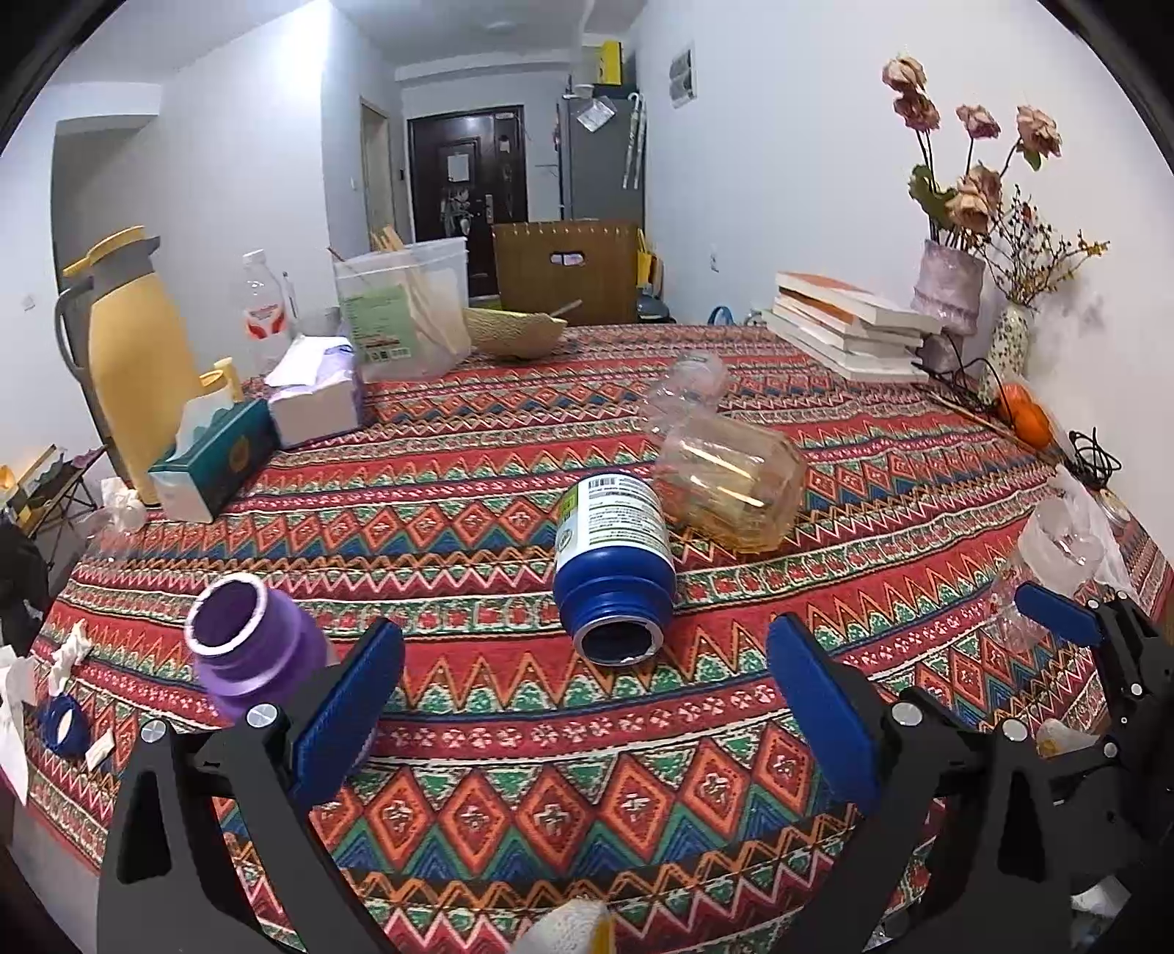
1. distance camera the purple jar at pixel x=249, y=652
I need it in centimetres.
12 cm.
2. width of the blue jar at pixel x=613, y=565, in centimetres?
6 cm.
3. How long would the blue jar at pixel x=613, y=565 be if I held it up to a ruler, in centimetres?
10 cm.
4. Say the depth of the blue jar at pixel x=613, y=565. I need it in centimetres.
20 cm.
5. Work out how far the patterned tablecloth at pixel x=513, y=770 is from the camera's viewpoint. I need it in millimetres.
178 mm.
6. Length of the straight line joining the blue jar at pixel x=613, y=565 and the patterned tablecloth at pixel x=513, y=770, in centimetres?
11 cm.
